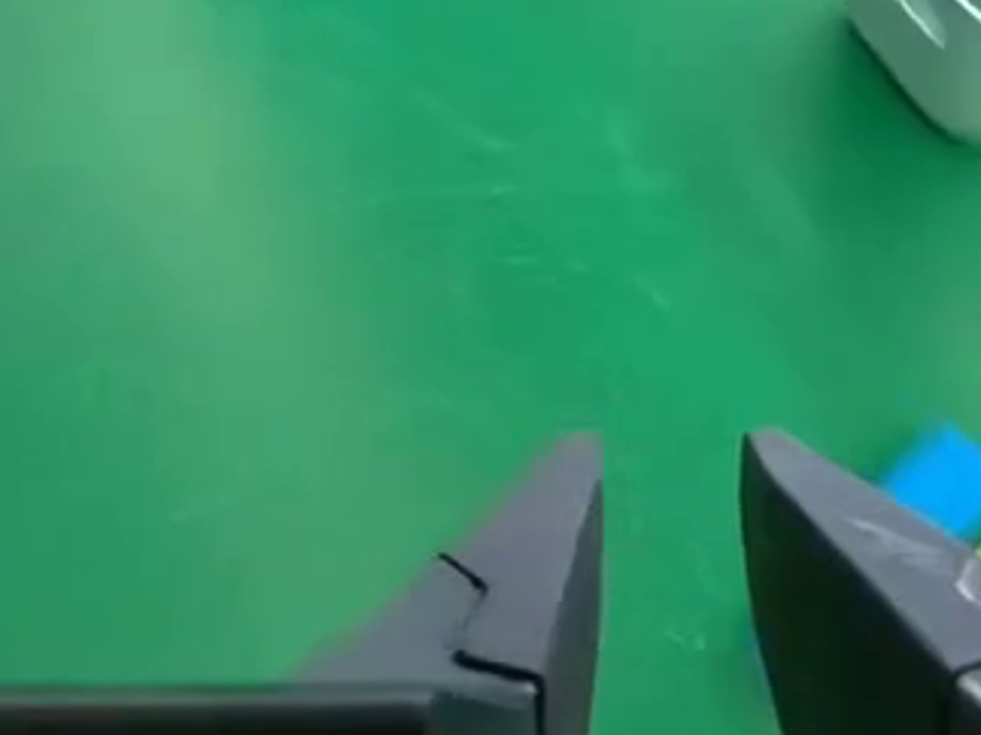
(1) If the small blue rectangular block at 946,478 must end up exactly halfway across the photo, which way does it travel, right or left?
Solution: Left.
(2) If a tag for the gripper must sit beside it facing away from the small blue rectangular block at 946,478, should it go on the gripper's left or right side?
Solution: Left.
